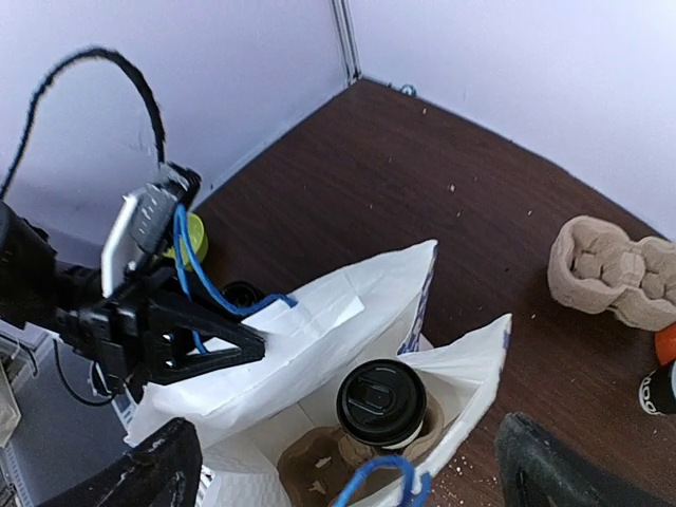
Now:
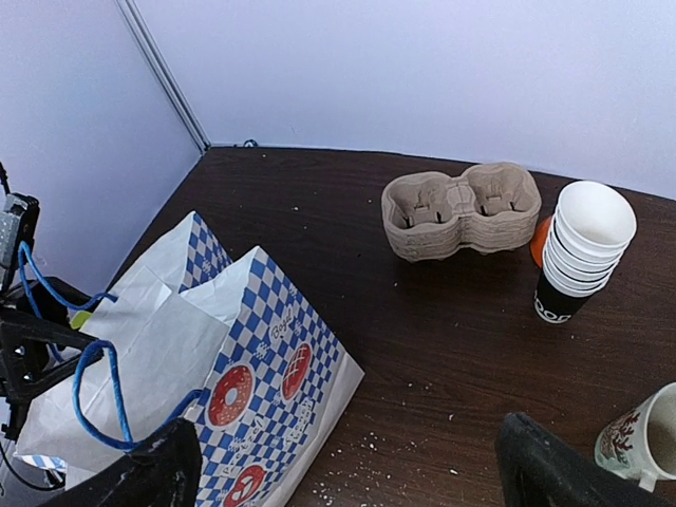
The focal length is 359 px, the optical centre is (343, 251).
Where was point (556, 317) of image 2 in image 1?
[654, 410]
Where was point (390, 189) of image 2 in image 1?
[572, 226]
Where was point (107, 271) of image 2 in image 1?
[213, 175]
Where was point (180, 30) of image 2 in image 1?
out of view
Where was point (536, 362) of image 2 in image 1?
[619, 443]
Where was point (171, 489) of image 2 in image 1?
on the gripper
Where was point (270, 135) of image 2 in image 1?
[437, 92]
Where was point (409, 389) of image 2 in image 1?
hidden
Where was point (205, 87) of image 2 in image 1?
[381, 14]
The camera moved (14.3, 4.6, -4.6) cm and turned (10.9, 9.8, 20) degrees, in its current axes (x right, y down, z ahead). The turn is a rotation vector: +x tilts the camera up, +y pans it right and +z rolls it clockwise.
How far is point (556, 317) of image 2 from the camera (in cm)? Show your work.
Match in image 1: (654, 410)
Lens distortion: too large to triangulate
Estimated depth: about 40.8 cm
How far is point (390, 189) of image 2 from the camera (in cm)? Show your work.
Match in image 1: (572, 226)
Lens distortion: too large to triangulate
Estimated depth: about 49.3 cm
